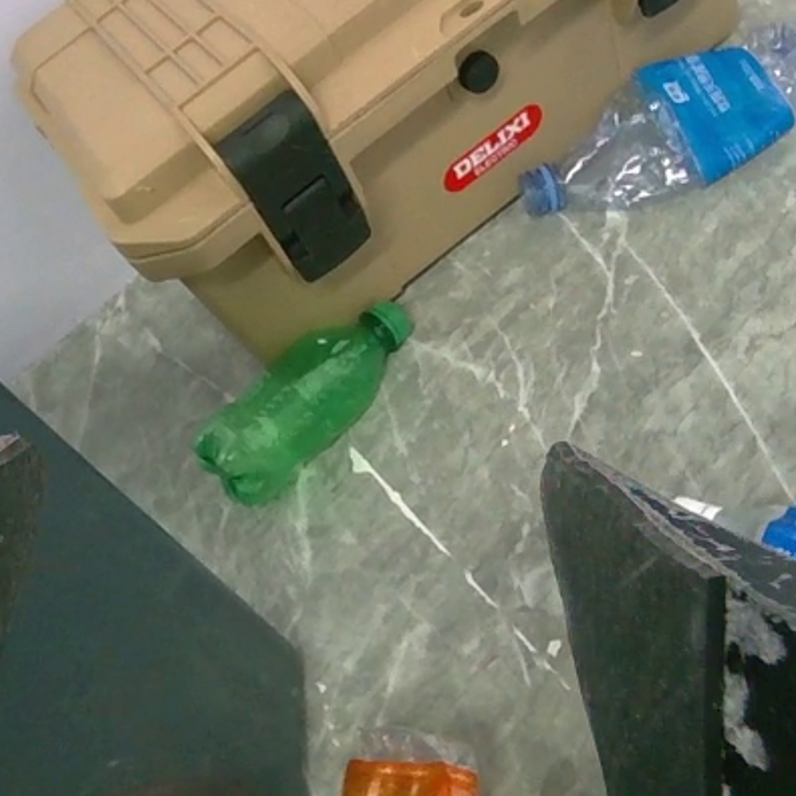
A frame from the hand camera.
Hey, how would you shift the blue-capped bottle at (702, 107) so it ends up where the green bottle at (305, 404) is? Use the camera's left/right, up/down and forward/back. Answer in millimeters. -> left 250 mm, down 186 mm and back 12 mm
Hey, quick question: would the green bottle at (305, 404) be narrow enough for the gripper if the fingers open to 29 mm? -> no
